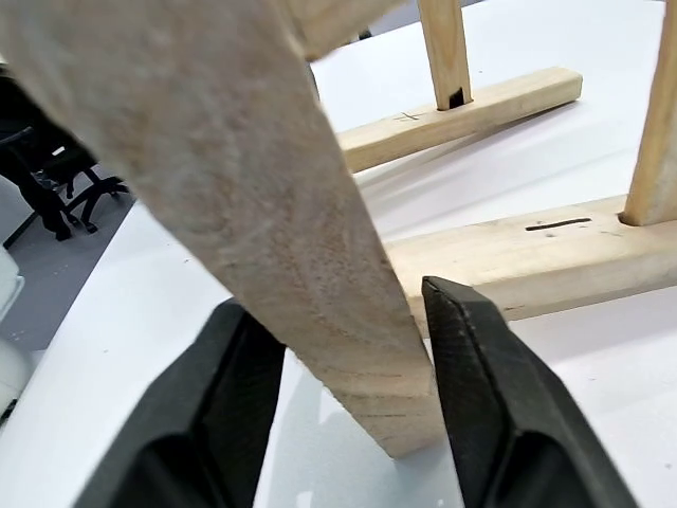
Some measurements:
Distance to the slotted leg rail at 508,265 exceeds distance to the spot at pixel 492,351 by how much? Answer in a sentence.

The camera's distance to the slotted leg rail at 508,265 is greater than its distance to the spot at pixel 492,351 by 60 millimeters.

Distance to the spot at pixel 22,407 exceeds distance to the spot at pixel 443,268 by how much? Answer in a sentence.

The camera's distance to the spot at pixel 22,407 is greater than its distance to the spot at pixel 443,268 by 47 millimeters.

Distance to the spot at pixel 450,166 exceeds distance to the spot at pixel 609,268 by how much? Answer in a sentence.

The camera's distance to the spot at pixel 450,166 is greater than its distance to the spot at pixel 609,268 by 121 millimeters.

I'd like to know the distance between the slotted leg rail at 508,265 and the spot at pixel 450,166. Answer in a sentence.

The spot at pixel 450,166 lies at a distance from the slotted leg rail at 508,265 of about 140 millimeters.

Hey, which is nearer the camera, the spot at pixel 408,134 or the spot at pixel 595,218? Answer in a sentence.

Comparing how far the spot at pixel 408,134 and the spot at pixel 595,218 are from the camera, the nearer is the spot at pixel 595,218.

